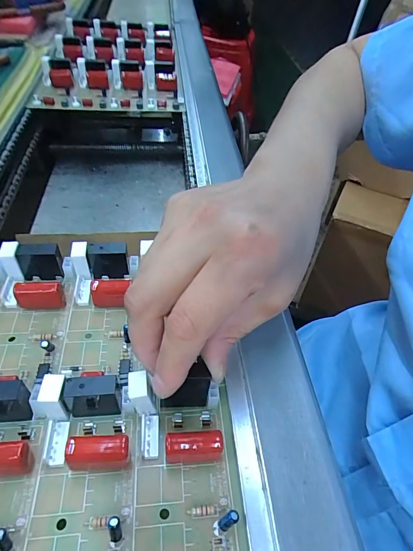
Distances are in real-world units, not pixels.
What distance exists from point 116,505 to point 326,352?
0.858 ft

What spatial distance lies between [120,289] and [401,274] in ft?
0.565

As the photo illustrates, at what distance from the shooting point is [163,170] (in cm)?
55.0

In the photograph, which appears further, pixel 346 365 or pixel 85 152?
pixel 85 152

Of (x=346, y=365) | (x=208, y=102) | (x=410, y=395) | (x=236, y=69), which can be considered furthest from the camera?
(x=236, y=69)

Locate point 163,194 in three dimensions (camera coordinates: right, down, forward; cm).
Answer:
(-6.1, -11.4, 50.4)

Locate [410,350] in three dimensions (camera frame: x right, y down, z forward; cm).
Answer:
(11.8, 4.3, 20.5)

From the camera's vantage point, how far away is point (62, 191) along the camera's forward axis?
0.500 metres

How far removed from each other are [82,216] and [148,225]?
0.086m

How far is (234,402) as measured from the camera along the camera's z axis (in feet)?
0.649

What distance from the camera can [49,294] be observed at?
0.223 metres

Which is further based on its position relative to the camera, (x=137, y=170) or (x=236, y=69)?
(x=236, y=69)

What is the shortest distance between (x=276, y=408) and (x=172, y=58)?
55.7cm

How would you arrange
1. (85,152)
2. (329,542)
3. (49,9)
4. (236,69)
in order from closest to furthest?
(329,542)
(85,152)
(49,9)
(236,69)

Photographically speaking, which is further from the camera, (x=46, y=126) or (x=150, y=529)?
(x=46, y=126)

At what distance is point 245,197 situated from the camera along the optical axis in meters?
0.162

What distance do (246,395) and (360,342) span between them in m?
0.194

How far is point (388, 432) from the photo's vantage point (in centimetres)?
21.1

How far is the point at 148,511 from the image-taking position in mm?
161

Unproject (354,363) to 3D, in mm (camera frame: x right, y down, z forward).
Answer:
(136, 81, 327)

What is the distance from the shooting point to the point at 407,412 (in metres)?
0.201

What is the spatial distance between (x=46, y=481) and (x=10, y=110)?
0.390 m

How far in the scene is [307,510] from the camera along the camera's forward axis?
15.5 centimetres
